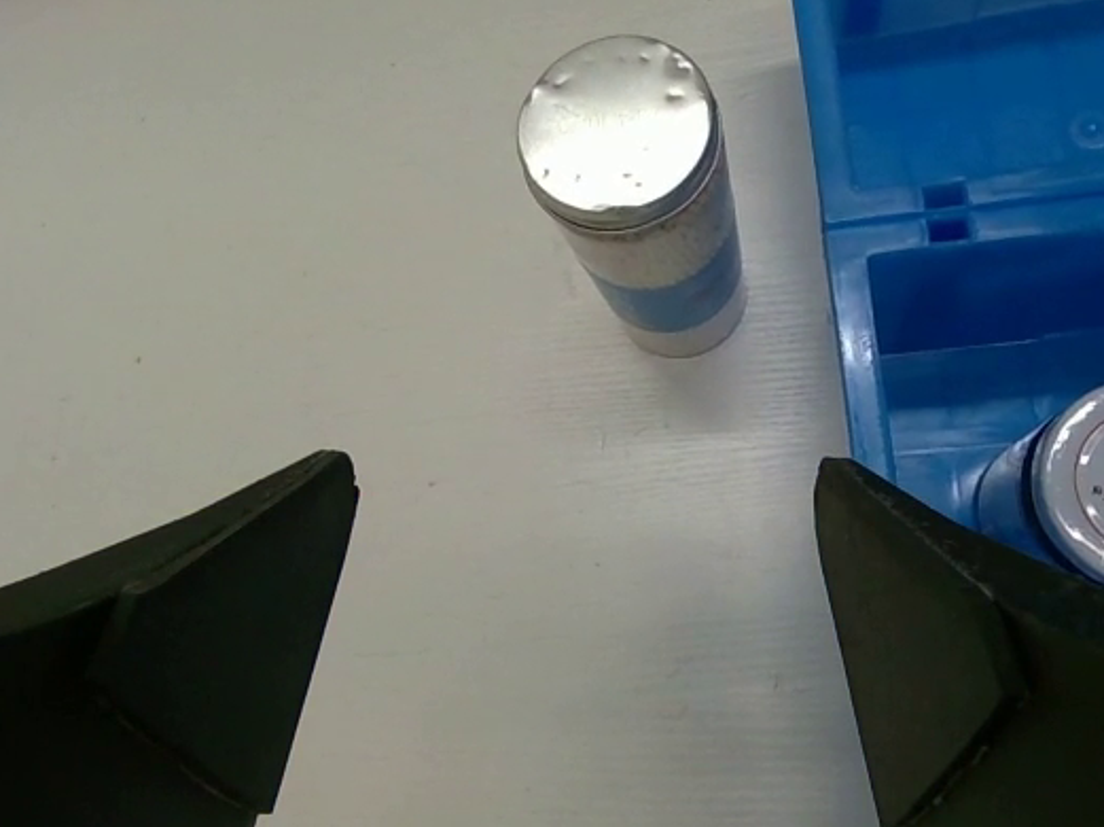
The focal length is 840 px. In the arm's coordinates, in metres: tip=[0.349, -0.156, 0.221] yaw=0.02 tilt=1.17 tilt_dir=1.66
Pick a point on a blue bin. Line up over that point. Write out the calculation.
Blue bin: pixel (1052, 54)
Going straight down, the gripper lands at: (685, 560)
Gap right in the image ≈ 0.169 m
Gap up in the image ≈ 0.218 m
Image right, in the arm's axes = (cos(yaw), sin(yaw)) = (cos(0.02), sin(0.02)) = (1.000, 0.020)
Image up, in the arm's axes = (-sin(yaw), cos(yaw)) = (-0.020, 1.000)
Move = gap right × image right + gap up × image up = 0.169 × (1.000, 0.020) + 0.218 × (-0.020, 1.000) = (0.165, 0.221) m
New position = tip + move = (0.349, -0.156) + (0.165, 0.221) = (0.514, 0.065) m
Length of the move = √(0.165² + 0.221²) = 0.276 m
Lined up already (within 0.02 m)? 0.276 ≥ 0.02, so no
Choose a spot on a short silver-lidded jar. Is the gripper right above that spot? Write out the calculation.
Short silver-lidded jar: pixel (617, 130)
Going straight down, the gripper lands at: (685, 560)
Gap right in the image ≈ -0.004 m
Gap up in the image ≈ 0.109 m
Image right, in the arm's axes = (cos(yaw), sin(yaw)) = (cos(0.02), sin(0.02)) = (1.000, 0.020)
Image up, in the arm's axes = (-sin(yaw), cos(yaw)) = (-0.020, 1.000)
Move = gap right × image right + gap up × image up = -0.004 × (1.000, 0.020) + 0.109 × (-0.020, 1.000) = (-0.006, 0.109) m
New position = tip + move = (0.349, -0.156) + (-0.006, 0.109) = (0.343, -0.047) m
Length of the move = √((-0.006)² + 0.109²) = 0.109 m
Lined up (within 0.02 m)? 0.109 ≥ 0.02, so no
